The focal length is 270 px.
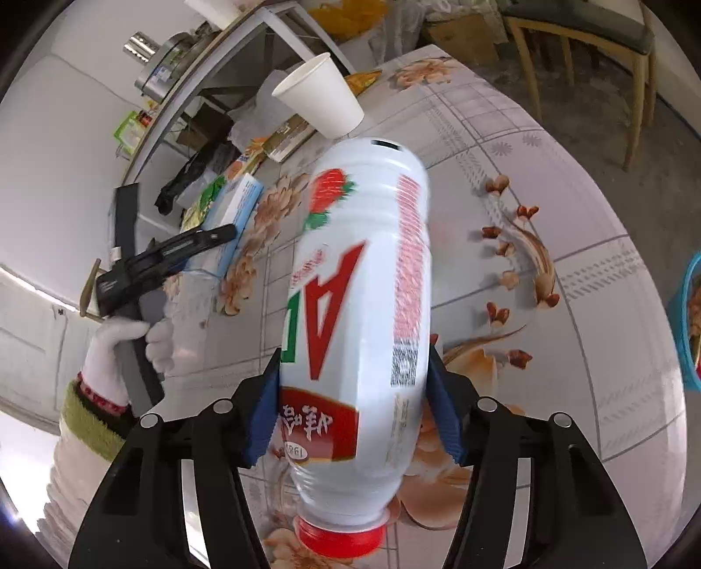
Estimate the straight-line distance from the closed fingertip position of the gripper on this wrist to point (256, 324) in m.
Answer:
0.108

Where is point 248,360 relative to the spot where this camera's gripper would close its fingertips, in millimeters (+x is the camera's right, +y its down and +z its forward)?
(-87, 21, 59)

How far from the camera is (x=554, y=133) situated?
0.567 meters

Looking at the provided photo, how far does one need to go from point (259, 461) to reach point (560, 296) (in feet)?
0.661

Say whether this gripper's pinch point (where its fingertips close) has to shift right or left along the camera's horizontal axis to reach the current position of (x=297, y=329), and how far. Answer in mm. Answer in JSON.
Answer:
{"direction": "left", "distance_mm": 24}

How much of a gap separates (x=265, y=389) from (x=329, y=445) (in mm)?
30

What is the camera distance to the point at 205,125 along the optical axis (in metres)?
1.346

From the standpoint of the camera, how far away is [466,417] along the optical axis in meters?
0.070

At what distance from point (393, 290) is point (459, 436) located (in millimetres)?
55

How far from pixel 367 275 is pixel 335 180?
46 mm

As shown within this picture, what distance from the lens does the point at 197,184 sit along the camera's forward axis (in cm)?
105.1

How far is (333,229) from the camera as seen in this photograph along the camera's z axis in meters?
0.100

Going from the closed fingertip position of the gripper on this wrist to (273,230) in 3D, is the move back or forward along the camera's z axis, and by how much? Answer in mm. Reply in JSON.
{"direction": "forward", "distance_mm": 108}

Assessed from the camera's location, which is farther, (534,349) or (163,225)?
(163,225)

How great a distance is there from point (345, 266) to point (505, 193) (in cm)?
9.8

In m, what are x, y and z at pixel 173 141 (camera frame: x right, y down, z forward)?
(-1.215, -0.944, 1.249)

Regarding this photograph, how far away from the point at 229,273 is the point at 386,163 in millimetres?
211

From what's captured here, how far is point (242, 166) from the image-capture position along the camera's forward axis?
1.116 ft

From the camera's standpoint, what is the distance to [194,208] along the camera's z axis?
1.334 ft

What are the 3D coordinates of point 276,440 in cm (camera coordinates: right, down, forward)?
(-5.4, 10.0, 14.6)

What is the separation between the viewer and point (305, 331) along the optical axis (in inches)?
3.67

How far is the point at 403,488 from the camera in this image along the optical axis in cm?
9.6

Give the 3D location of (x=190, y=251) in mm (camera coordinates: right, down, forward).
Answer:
(-159, -32, 215)

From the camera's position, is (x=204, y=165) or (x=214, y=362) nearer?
(x=214, y=362)

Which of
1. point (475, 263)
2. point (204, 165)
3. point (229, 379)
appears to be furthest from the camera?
point (204, 165)

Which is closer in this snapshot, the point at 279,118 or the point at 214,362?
the point at 214,362

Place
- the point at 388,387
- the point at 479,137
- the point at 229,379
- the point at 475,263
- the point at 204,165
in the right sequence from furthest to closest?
1. the point at 204,165
2. the point at 229,379
3. the point at 479,137
4. the point at 475,263
5. the point at 388,387
